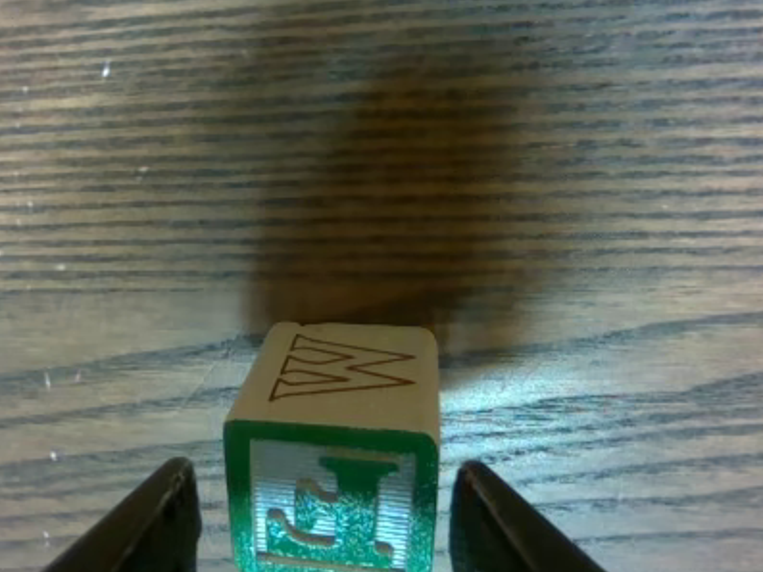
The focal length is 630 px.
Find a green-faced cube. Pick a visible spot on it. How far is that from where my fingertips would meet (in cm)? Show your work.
Where the fingertips would meet: at (319, 494), depth ≈ 9.5 cm
Green-faced cube: at (333, 415), depth ≈ 8.5 cm
Ahead = object depth - fingertip depth = 8.5 - 9.5 = -1.0 cm
Right of the fingertips ≈ 0.2 cm
Down from the fingertips ≈ -1.5 cm
Total distance = √(ahead² + right² + down²) = √((-1.0)² + 0.2² + (-1.5)²) = 1.8 cm
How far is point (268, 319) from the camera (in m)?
0.113
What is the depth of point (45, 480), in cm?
13.6
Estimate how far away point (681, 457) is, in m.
0.111
